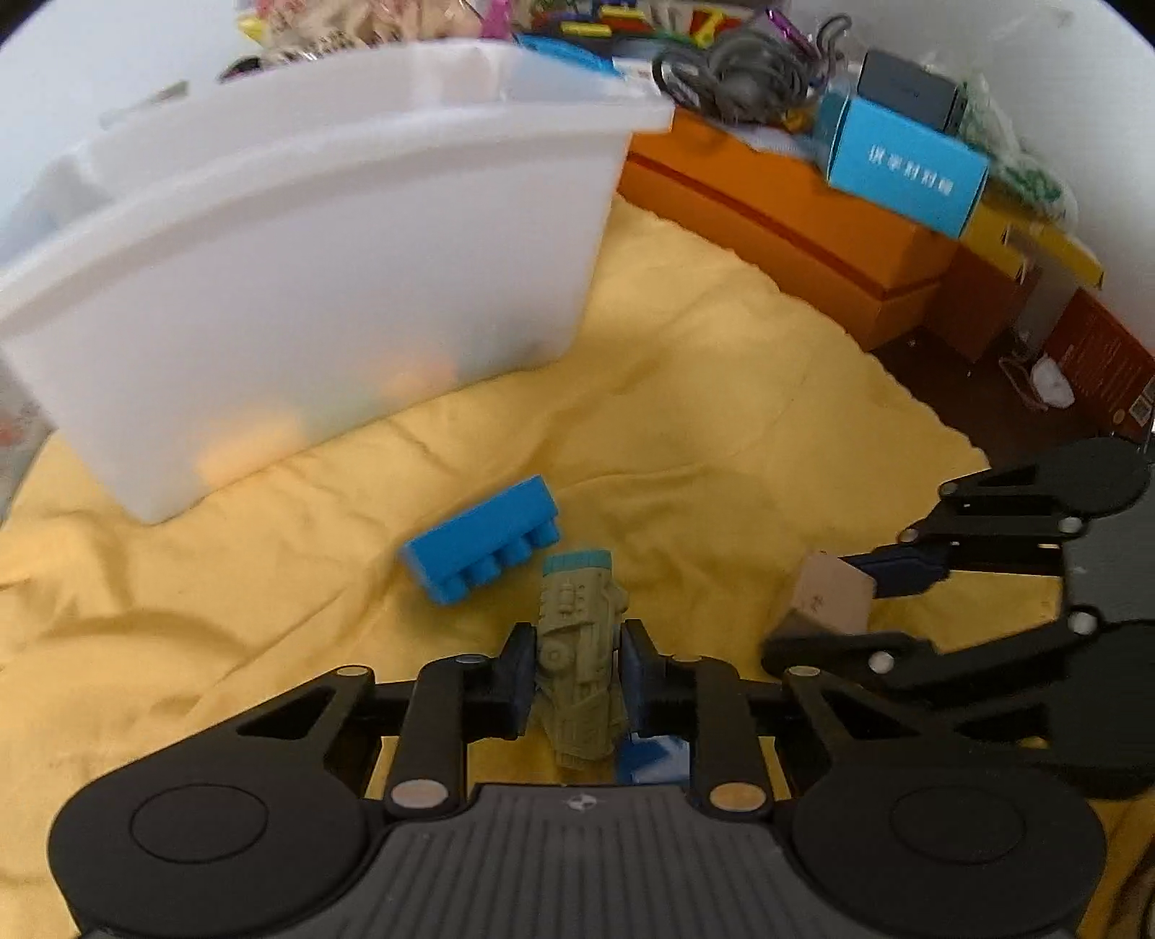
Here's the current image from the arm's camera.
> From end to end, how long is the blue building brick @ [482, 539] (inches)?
2.0 inches
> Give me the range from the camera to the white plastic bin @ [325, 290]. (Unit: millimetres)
159 millimetres
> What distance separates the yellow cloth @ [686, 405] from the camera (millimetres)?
244 millimetres
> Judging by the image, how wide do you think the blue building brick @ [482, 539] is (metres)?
0.023 metres
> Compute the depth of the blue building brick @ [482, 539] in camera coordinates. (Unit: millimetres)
165 millimetres
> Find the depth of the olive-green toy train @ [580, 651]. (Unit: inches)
5.7 inches
